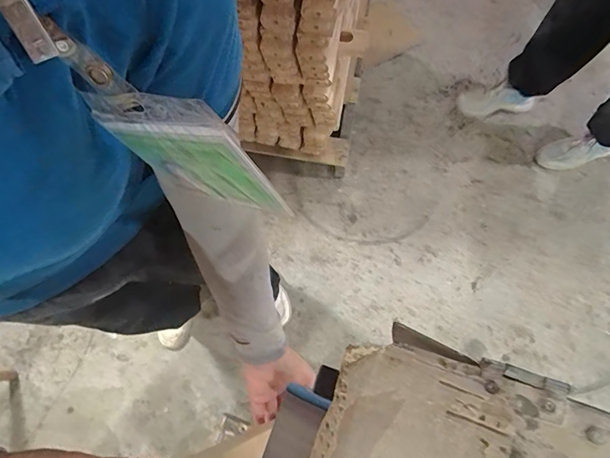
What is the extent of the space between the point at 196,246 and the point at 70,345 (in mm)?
1098

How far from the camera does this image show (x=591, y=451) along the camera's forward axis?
182mm

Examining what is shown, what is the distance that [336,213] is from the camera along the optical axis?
1336mm

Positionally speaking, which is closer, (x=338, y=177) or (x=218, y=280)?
(x=218, y=280)

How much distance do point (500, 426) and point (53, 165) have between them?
0.254 metres

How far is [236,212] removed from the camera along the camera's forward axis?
0.373m

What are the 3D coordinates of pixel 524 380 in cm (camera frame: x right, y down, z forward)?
(10.7, 7.4, 19.5)

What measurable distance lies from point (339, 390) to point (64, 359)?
1.305m

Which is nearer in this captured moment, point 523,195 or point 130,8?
point 130,8

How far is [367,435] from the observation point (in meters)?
0.204

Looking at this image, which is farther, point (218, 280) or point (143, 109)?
point (218, 280)

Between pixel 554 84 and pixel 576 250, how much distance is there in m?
0.531

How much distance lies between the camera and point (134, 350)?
1.228 m

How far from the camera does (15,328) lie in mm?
1272

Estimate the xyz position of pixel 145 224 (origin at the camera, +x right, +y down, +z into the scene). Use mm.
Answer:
(-158, -4, 396)

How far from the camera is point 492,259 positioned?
50.51 inches

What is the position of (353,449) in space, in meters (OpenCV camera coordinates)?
(0.025, 0.111, 0.203)

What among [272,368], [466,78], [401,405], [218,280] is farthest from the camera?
[466,78]

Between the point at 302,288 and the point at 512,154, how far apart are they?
2.934ft

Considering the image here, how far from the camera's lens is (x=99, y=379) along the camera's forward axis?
1.208 metres

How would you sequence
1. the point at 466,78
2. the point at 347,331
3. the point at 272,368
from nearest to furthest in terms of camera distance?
the point at 272,368 < the point at 347,331 < the point at 466,78

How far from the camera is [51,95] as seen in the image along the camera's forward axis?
0.178 metres

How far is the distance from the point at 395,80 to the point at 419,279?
2.437ft
